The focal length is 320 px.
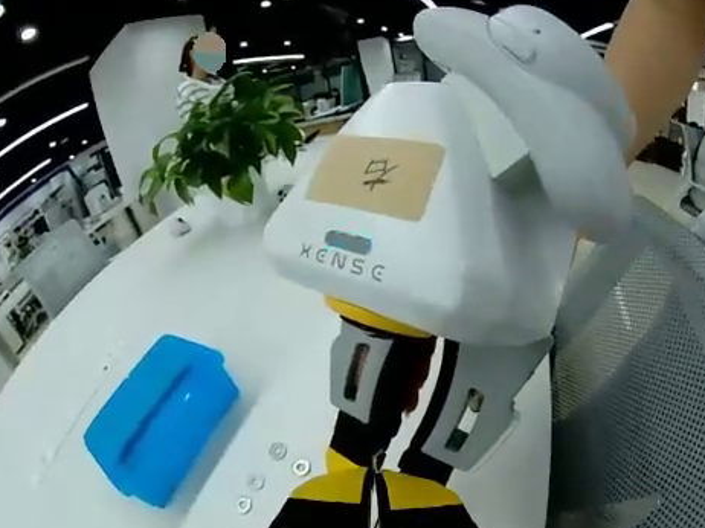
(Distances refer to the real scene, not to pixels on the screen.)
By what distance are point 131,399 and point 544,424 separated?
16.16 inches

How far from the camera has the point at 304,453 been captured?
0.228m

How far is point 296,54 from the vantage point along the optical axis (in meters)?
3.914

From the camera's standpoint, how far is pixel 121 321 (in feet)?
1.635

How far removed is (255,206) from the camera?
703 millimetres

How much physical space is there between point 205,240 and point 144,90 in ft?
8.614

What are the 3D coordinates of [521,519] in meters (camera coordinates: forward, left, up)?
(0.141, -0.111, -0.167)

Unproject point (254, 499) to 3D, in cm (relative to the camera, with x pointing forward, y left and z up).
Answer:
(19.7, 8.4, -18.2)

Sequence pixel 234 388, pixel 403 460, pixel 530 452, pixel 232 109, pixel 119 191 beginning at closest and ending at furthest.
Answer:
1. pixel 403 460
2. pixel 530 452
3. pixel 234 388
4. pixel 232 109
5. pixel 119 191

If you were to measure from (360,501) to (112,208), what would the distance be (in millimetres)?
3146

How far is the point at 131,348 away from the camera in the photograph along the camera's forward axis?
412mm

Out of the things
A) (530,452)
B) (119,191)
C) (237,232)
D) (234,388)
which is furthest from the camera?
(119,191)

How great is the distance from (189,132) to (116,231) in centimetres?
344.5

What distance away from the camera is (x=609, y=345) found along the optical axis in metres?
0.187

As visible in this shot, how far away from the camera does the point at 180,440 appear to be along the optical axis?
0.224 meters

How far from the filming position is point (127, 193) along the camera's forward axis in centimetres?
259.6

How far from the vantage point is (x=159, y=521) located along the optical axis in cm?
18.0

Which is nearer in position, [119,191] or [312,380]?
[312,380]

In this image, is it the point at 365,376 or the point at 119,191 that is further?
the point at 119,191

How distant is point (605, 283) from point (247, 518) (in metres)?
0.365

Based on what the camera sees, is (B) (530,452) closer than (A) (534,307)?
No

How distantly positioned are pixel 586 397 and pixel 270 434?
270 millimetres

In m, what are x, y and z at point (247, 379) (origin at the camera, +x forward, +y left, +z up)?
(0.313, 0.113, -0.119)
